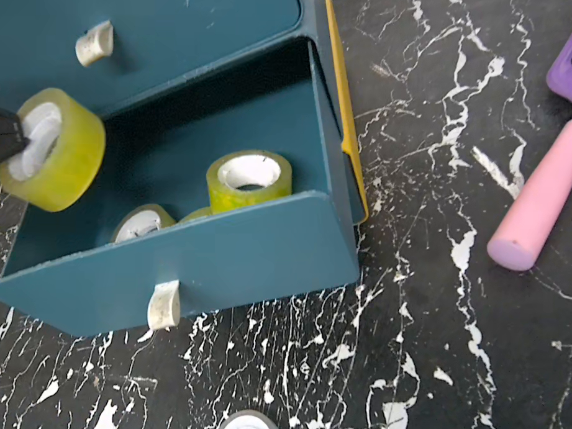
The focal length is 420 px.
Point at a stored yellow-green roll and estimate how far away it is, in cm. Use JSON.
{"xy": [48, 174], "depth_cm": 19.6}
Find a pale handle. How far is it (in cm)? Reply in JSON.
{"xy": [520, 236], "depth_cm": 23.5}
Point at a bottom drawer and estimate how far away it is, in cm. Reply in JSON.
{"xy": [276, 249], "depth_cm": 18.2}
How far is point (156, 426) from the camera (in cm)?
30.0
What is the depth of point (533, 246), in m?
0.234
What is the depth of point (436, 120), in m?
0.331
